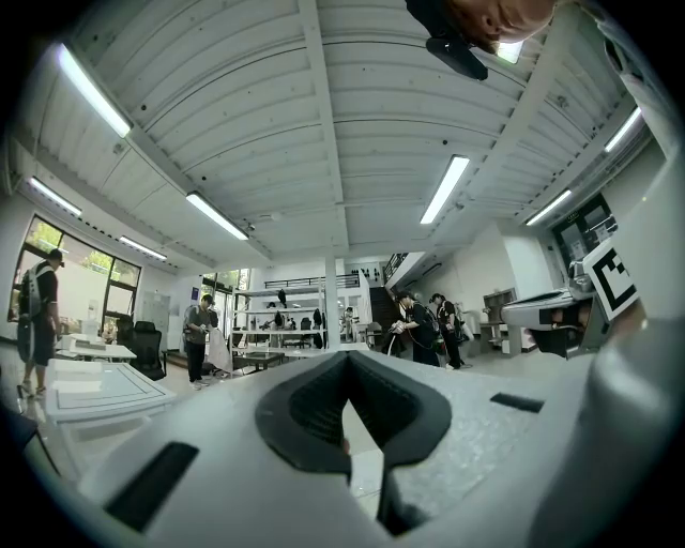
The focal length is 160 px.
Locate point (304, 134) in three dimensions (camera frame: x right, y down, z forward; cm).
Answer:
(-38.7, -139.3, 131.3)

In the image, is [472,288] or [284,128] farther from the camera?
[472,288]

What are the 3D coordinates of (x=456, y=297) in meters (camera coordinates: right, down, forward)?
(3.396, 0.731, 4.253)

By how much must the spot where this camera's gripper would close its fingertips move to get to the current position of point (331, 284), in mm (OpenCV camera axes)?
(-257, 190, 3299)

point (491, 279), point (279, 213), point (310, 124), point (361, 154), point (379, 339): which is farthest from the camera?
point (379, 339)

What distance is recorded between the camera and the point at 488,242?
120.38 inches

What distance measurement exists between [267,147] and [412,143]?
5.230ft

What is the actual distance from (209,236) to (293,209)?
191.8cm

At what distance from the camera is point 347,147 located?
4.956ft

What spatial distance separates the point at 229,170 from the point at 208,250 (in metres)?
2.511

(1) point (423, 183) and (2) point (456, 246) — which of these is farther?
(2) point (456, 246)

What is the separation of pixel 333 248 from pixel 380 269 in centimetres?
277.1

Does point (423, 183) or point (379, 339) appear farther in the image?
point (379, 339)

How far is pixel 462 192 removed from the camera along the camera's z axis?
2.129m

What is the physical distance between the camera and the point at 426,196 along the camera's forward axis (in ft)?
7.498

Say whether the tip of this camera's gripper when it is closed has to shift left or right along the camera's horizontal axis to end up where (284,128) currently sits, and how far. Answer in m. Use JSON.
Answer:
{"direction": "left", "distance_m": 0.581}

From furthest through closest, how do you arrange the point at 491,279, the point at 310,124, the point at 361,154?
the point at 491,279 > the point at 361,154 > the point at 310,124

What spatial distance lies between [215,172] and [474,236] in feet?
17.782

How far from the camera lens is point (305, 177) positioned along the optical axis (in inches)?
73.13

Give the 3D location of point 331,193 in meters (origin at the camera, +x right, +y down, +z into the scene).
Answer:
(-0.168, -1.139, 2.176)

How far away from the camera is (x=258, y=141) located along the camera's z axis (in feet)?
4.260

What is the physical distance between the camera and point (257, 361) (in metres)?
1.921

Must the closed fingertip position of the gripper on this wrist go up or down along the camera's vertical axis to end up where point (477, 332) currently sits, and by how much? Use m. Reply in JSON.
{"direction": "down", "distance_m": 1.514}

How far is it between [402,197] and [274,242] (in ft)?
8.647

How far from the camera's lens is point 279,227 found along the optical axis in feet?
9.214

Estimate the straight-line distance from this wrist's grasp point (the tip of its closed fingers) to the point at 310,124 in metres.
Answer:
1.871

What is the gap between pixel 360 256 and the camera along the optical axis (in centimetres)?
369.3
